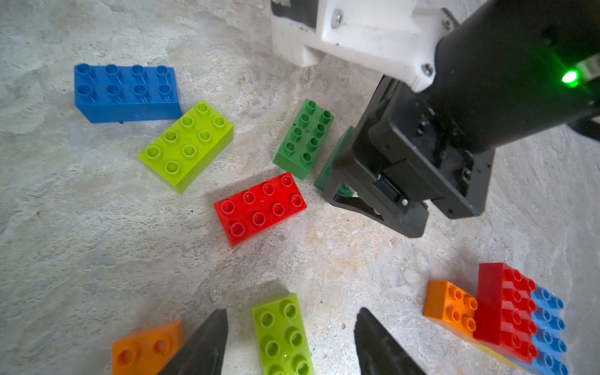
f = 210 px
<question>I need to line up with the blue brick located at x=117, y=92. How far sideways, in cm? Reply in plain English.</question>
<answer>11.9 cm left.</answer>
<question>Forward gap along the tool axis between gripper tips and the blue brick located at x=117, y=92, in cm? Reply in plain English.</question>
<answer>I'd say 9.5 cm.</answer>
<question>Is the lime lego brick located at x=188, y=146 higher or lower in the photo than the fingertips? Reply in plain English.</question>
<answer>In the photo, the lime lego brick located at x=188, y=146 appears higher than the fingertips.</answer>
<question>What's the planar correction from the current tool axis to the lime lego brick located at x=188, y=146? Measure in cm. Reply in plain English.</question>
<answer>Go 7.2 cm left and 5.1 cm up.</answer>
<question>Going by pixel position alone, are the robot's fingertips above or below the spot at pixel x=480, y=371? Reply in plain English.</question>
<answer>The robot's fingertips appear above the spot at pixel x=480, y=371 in the image.</answer>
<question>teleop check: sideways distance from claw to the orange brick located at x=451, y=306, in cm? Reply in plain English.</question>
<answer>Just about 13.1 cm right.</answer>
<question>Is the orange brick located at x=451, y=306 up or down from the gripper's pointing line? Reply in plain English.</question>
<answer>Shift down.</answer>
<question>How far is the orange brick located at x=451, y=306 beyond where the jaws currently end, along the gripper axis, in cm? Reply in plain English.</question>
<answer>5.2 cm along the approach axis.</answer>
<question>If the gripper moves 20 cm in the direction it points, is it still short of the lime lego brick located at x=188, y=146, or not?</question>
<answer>nope</answer>
